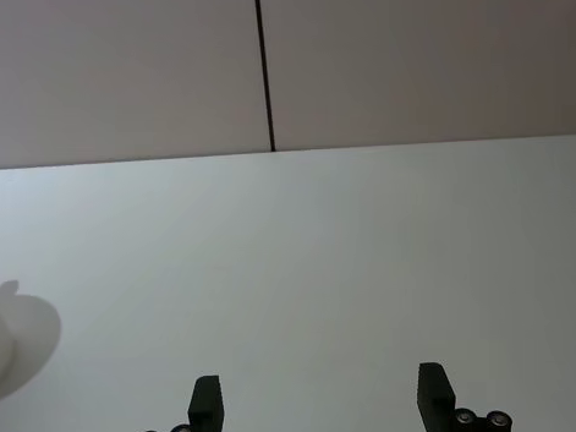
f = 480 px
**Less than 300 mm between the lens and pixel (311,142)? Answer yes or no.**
No

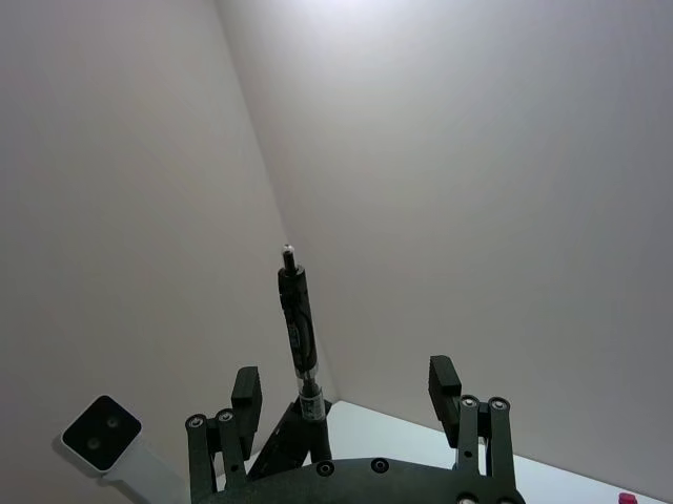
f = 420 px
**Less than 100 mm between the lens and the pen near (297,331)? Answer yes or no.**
No

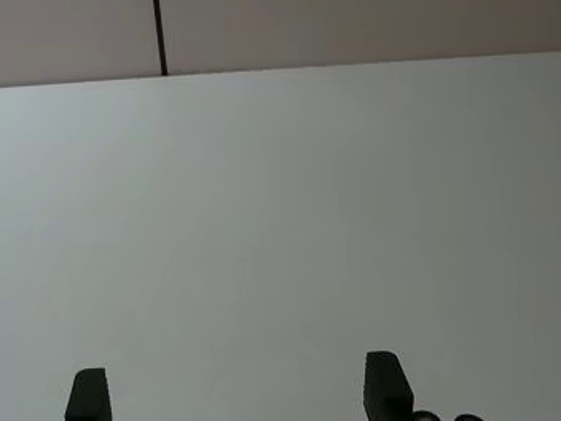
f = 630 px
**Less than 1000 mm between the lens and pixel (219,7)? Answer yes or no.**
Yes

